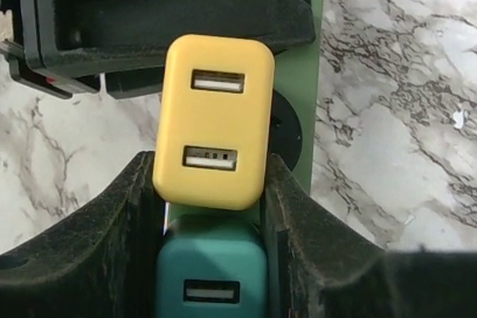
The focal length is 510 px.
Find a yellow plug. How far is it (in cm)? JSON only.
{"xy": [211, 154], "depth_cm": 11.3}
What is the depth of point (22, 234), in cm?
35.4
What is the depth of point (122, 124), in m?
0.335
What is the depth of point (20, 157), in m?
0.365
